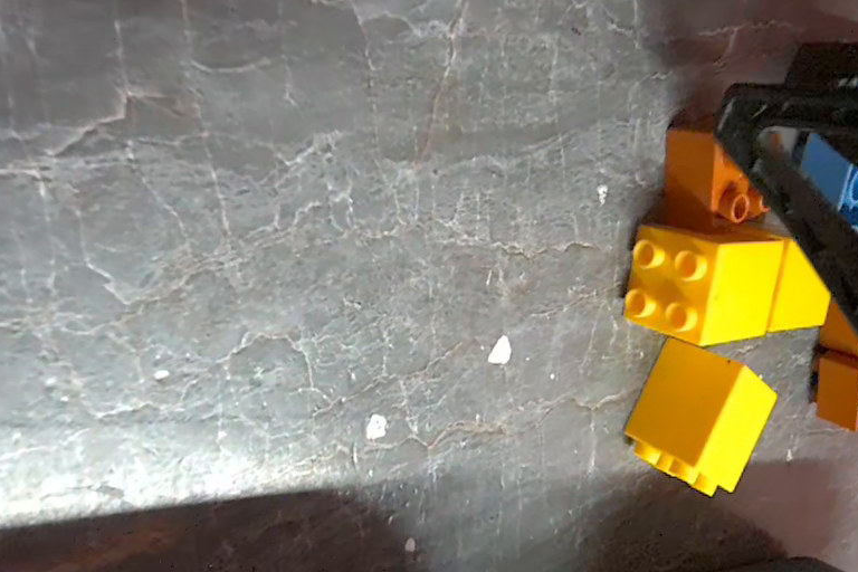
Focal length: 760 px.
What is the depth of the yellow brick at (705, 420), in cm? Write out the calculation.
Real size ≈ 4.3 cm
Endpoints: (643, 391), (755, 445)
Size in the image = sqrt((755 - 643)^2 + (445 - 391)^2) = 124 px
Distance = focal length * real size / size in the image = 760 * 4.3 / 124 = 26.4 cm
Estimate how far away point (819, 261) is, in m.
0.207
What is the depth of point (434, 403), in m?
0.226
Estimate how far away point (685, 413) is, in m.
0.271
